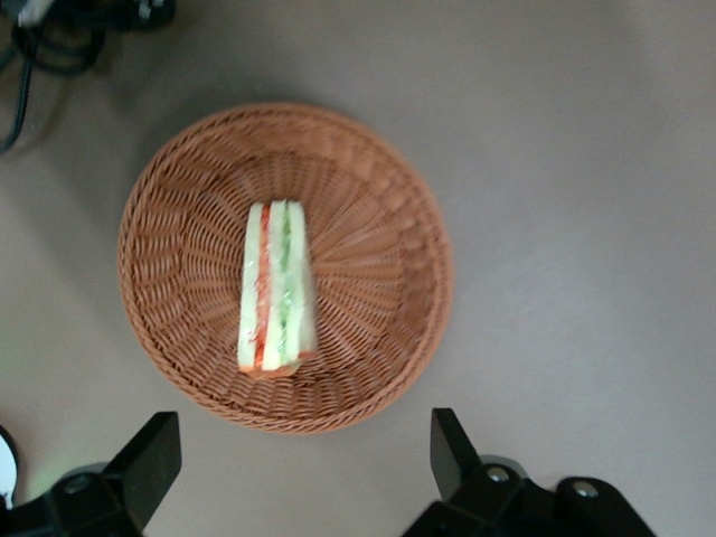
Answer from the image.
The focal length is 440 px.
Who's closer to the camera, point (563, 501) or the basket at (380, 201)?

Point (563, 501), by the look of it.

how far between point (529, 101) and point (666, 91)

About 115 mm apart.

Estimate the distance from the camera to point (518, 394).

451 mm, roughly.

